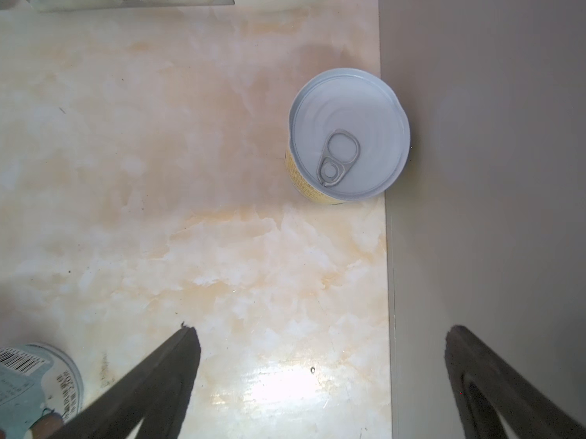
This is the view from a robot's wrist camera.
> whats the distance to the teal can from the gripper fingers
about 182 millimetres
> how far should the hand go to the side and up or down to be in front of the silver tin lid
19 millimetres to the right, 56 millimetres up
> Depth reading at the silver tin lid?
about 157 millimetres
